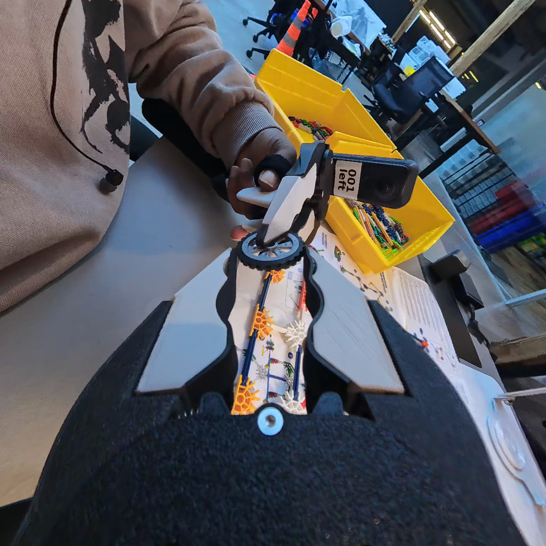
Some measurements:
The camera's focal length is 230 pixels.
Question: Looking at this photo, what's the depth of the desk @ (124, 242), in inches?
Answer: The camera is 8.5 inches from the desk @ (124, 242).

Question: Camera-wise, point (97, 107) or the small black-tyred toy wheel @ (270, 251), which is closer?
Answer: The small black-tyred toy wheel @ (270, 251) is closer to the camera.

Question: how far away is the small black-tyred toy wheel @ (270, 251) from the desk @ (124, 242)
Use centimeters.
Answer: Roughly 15.6 centimeters.

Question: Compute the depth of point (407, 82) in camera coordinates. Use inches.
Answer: It's 117.7 inches away.

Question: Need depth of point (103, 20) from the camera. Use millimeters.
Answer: Close to 186 millimeters.

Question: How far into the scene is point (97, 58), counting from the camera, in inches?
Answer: Depth: 7.4 inches.

